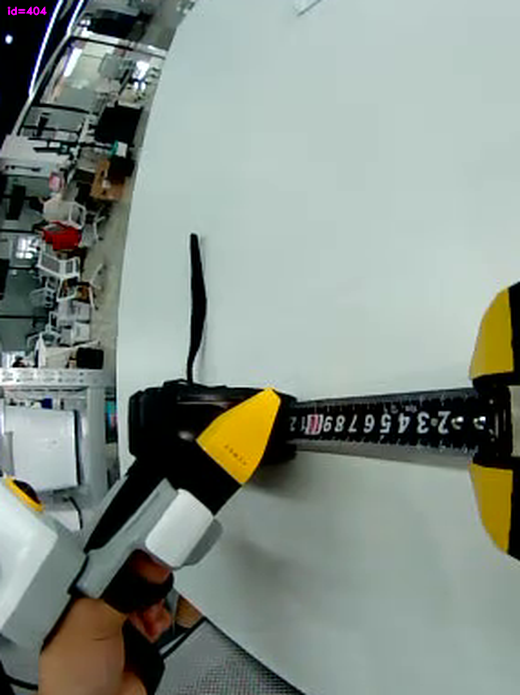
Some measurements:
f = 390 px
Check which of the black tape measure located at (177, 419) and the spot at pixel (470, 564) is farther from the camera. The black tape measure located at (177, 419)
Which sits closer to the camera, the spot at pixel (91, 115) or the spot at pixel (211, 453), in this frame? The spot at pixel (211, 453)
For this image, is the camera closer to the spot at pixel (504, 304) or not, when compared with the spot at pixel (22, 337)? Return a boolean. True
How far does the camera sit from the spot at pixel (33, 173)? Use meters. 4.72 meters
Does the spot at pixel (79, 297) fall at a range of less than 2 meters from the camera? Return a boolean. False
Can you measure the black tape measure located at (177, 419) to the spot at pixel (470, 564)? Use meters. 0.16 meters
